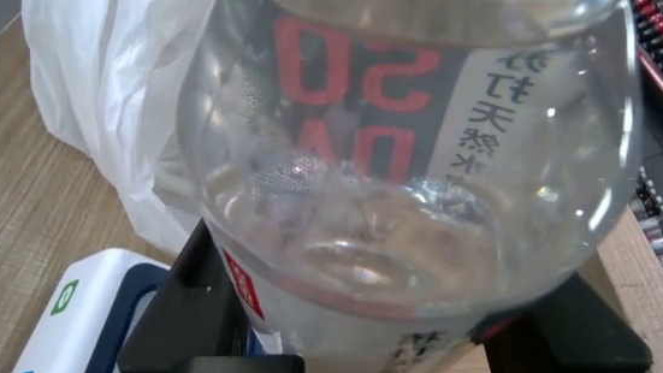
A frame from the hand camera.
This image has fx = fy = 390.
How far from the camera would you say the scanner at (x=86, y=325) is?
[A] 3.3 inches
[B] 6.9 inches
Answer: B
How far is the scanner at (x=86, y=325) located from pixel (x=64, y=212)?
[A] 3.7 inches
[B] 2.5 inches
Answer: A
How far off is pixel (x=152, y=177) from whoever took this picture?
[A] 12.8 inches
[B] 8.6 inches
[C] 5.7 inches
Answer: B
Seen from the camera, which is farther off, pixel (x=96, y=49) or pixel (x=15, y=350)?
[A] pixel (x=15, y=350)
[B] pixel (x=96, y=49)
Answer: B
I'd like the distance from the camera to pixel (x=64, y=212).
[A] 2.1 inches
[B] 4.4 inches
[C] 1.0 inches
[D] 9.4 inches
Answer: D
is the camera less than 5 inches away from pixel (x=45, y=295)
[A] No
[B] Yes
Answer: A
